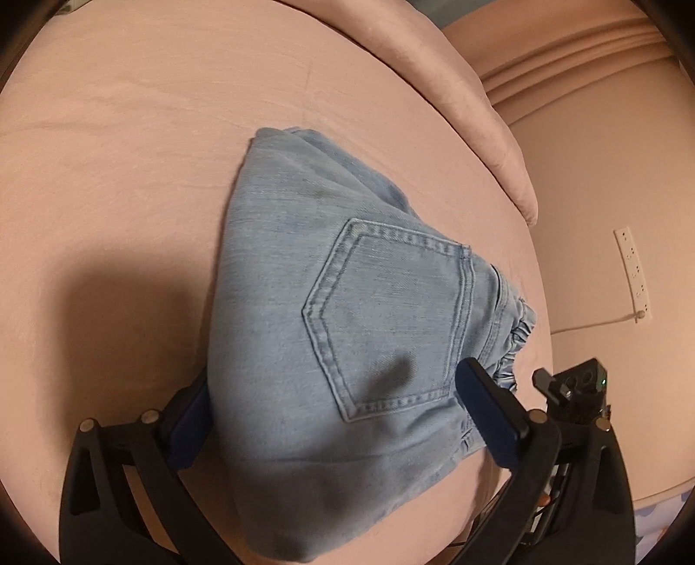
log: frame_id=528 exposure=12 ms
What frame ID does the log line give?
The log line gives a frame ID of 528.

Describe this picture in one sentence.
A folded piece of light blue denim clothing lies on a pink fabric surface, with the two dark jaws of a gripper around its near end and a wall with a power outlet strip on the right.

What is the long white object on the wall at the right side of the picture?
A power outlet strip

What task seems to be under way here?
The gripper seems to be folding or picking up a piece of denim clothing.

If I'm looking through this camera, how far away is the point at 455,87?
Approx. 0.375 m.

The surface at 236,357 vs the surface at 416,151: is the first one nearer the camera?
Yes.

